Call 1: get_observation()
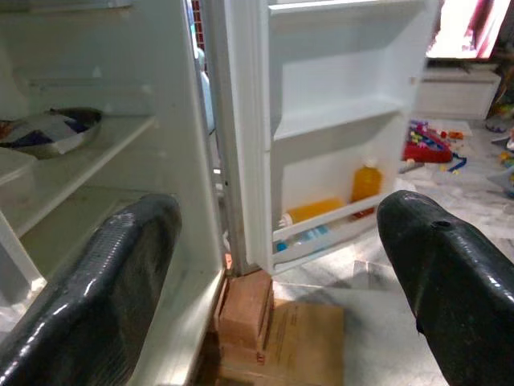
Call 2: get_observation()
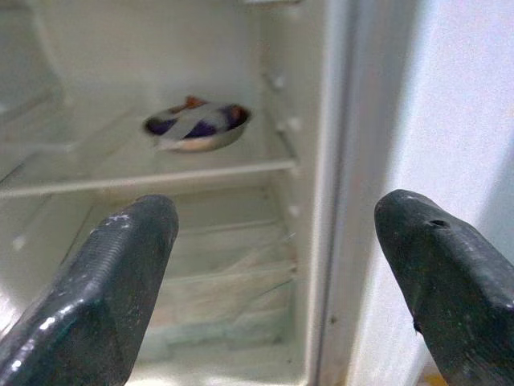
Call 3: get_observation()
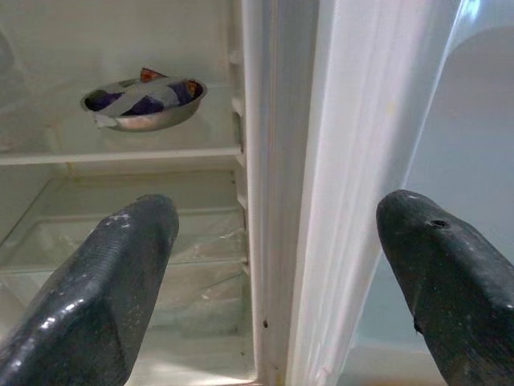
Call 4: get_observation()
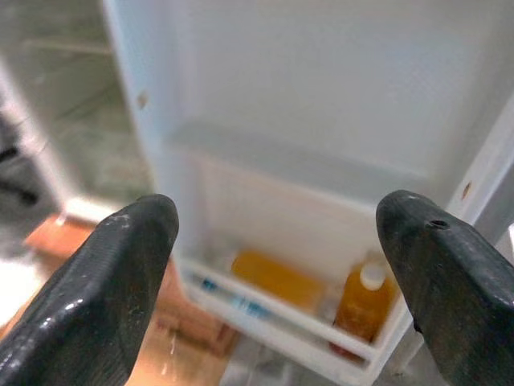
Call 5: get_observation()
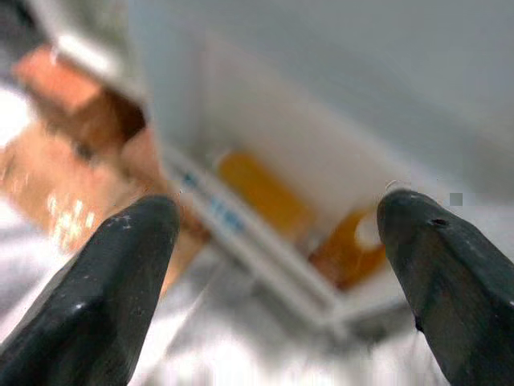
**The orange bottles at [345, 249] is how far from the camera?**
36.7cm.

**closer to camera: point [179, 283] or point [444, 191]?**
Point [444, 191].

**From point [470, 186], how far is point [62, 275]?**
20.8cm.

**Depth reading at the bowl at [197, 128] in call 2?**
46.7cm.

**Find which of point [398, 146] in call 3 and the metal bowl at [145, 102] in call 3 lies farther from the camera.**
The metal bowl at [145, 102] in call 3.

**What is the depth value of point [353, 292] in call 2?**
35.8cm.

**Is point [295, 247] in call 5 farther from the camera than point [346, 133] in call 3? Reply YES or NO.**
YES.

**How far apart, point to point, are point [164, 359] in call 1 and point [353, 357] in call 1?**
51.2cm.

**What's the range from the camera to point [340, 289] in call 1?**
105.0cm.

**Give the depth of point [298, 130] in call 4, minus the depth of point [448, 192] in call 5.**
16.8cm.

